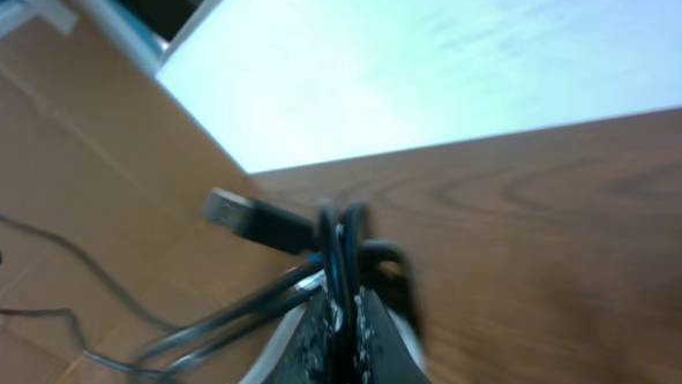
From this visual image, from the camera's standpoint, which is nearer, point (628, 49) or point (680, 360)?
point (680, 360)

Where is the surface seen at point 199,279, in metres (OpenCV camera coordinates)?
(-0.285, 0.176, 0.748)

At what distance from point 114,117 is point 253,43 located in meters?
0.46

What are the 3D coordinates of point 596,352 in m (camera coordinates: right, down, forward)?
(0.176, 0.111, 0.258)

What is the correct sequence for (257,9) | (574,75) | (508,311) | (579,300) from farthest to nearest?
(257,9) → (574,75) → (508,311) → (579,300)

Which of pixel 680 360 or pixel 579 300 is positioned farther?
pixel 579 300

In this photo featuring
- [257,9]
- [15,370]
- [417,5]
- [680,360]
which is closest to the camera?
[680,360]

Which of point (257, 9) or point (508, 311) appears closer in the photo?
point (508, 311)

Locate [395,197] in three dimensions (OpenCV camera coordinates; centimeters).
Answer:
(7.8, 0.8, 54.0)

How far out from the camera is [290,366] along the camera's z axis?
6.1cm

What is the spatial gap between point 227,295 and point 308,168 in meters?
0.32

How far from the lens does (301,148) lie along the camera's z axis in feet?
2.65

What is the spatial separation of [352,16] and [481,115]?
21.5cm

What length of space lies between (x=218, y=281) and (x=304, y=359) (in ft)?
2.21

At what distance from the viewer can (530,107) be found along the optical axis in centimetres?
44.8

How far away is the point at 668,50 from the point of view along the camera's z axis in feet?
1.10

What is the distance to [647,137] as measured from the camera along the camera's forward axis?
0.36 metres

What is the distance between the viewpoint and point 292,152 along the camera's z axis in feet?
2.76

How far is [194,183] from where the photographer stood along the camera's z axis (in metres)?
0.99

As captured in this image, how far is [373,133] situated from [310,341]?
59.0 cm

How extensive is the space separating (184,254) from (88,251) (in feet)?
0.67

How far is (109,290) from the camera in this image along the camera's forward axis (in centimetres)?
86.7

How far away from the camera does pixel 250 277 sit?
624mm
